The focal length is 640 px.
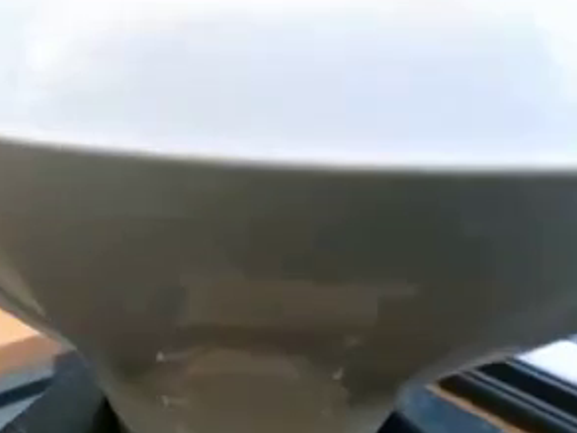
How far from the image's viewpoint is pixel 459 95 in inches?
2.05

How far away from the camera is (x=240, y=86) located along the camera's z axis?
0.163 feet

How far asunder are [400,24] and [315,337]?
2.7cm

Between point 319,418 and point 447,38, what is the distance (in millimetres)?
40

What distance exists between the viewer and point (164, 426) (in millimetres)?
72

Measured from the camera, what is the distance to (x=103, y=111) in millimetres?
48

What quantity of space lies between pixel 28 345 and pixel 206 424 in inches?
17.76

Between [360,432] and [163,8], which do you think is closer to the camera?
[163,8]

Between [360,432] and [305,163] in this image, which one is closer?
[305,163]

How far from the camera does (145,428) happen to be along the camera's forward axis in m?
0.07

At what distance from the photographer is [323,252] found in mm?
52

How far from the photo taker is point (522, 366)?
24.71 inches

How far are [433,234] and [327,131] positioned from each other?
0.01 metres

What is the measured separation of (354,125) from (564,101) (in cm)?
1.6

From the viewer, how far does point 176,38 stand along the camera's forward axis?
0.165 feet

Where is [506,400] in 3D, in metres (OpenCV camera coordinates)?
(0.181, 0.157, 0.574)

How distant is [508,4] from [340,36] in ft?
0.04

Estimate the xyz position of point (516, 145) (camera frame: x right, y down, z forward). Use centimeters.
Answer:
(1.6, -0.5, 5.2)

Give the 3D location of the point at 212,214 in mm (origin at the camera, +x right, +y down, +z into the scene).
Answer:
(-6, 0, 50)

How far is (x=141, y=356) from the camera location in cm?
6.2
